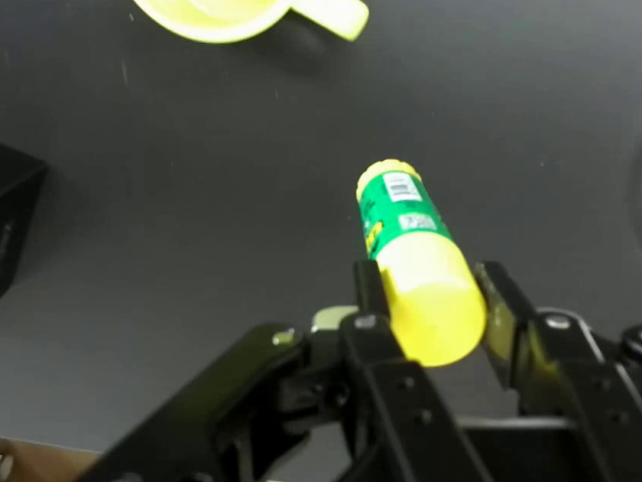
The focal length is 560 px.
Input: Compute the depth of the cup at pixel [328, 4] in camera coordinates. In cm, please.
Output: That's 26.2 centimetres.
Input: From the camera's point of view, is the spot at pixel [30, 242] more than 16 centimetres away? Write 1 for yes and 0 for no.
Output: 1
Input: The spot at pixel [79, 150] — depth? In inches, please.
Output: The spot at pixel [79, 150] sits about 14.2 inches away.
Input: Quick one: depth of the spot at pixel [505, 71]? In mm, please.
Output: About 352 millimetres.
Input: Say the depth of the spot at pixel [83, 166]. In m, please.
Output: The camera is 0.365 metres from the spot at pixel [83, 166].
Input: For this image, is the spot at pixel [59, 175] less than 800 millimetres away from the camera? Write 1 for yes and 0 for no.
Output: 1
